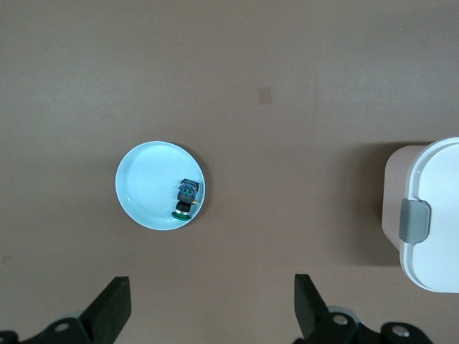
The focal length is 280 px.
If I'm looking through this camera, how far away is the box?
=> 39.4 centimeters
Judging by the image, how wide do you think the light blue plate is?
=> 18.7 centimeters
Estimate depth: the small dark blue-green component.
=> 54.8 centimeters
